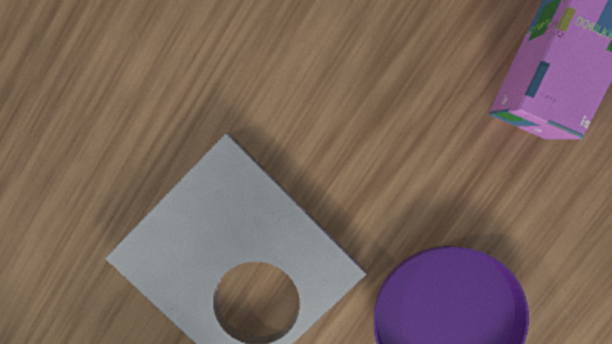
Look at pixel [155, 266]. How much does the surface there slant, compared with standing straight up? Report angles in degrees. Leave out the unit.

90

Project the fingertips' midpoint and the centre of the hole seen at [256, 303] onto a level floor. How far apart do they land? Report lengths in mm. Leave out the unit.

21

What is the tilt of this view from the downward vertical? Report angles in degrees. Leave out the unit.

4

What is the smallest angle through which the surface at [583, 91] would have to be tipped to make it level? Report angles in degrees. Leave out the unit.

0

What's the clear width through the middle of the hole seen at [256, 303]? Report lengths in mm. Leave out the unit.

41

